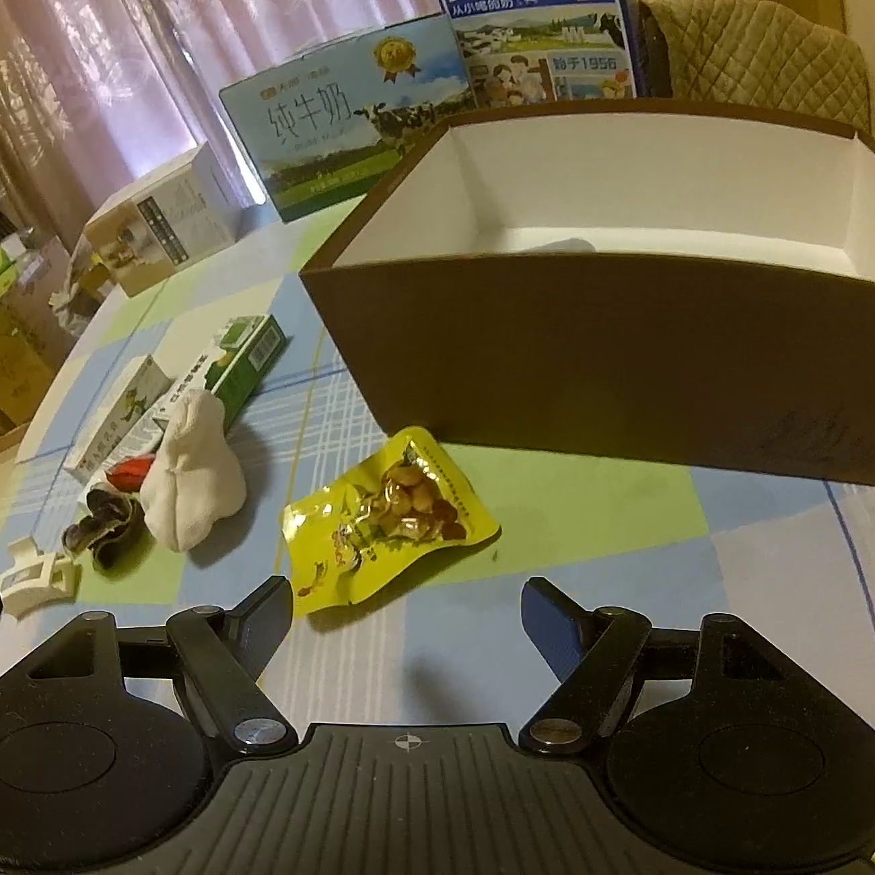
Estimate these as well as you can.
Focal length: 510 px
1. What distance separates the brown box near (754,314) from the camera in millimeters?
146 mm or so.
2. Can you estimate how long the yellow snack packet near (406,503) is in millimeters?
I make the yellow snack packet near (406,503) about 103 mm.
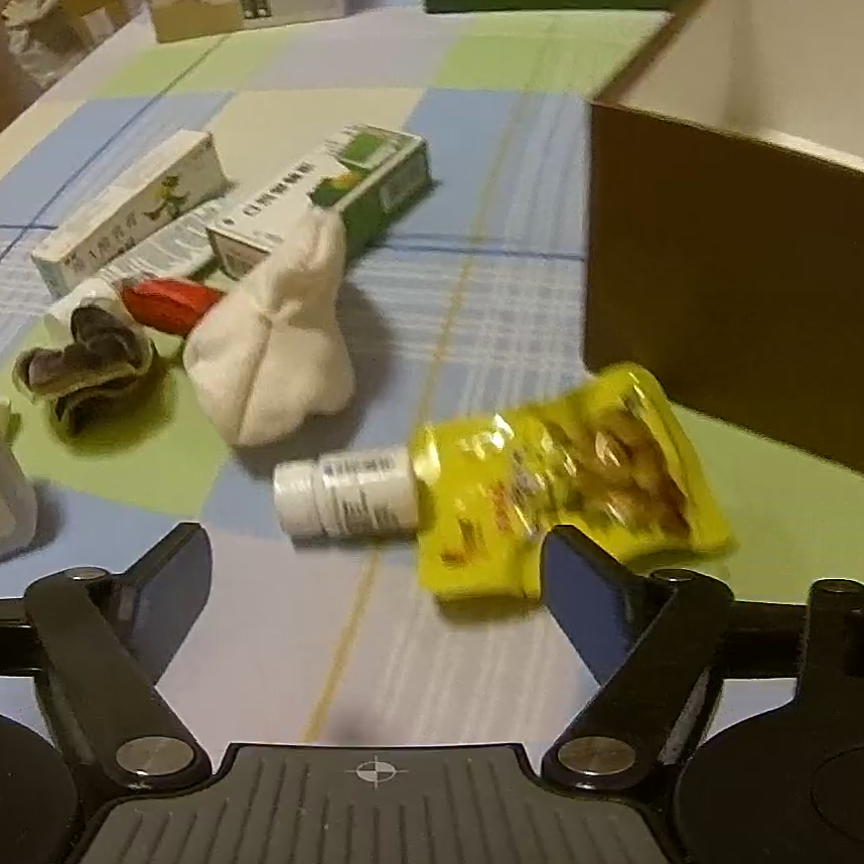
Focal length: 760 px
3. What distance separates the small white pill bottle near (339,495) from the camera in millimeters?
246 mm or so.
4. Can you estimate how long the small white pill bottle near (339,495) is in millimeters?
I make the small white pill bottle near (339,495) about 49 mm.
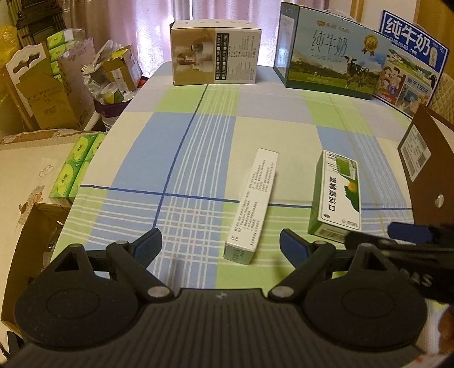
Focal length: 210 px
5. What distance separates the green box near (336,202) from the camera in millimeters?
209 mm or so.
